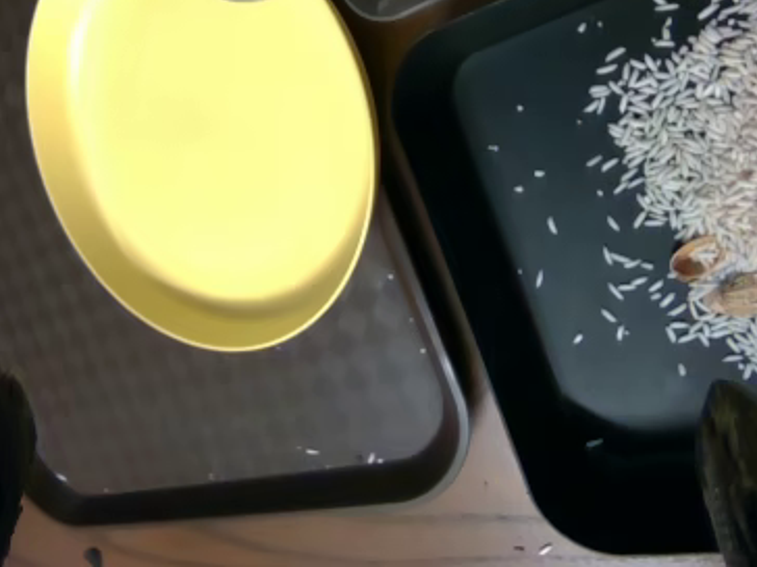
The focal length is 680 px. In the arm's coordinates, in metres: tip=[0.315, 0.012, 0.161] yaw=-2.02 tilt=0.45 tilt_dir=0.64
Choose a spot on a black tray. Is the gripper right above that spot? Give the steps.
Black tray: pixel (498, 77)
Spot straight below the gripper: (541, 194)
Error right in the image: about -0.018 m
Error up in the image: about 0.041 m
Image right, in the arm's axes = (cos(yaw), sin(yaw)) = (cos(-2.02), sin(-2.02)) = (-0.434, -0.901)
Image up, in the arm's axes = (-sin(yaw), cos(yaw)) = (0.901, -0.434)
Move = error right * image right + error up * image up = -0.018 * (-0.434, -0.901) + 0.041 * (0.901, -0.434) = (0.045, -0.002) m
Target = tip + move = (0.315, 0.012) + (0.045, -0.002) = (0.360, 0.010) m
Distance to move = sqrt(0.045^2 + (-0.002)^2) = 0.045 m
Lined up (within 0.02 m)? 0.045 >= 0.02, so no
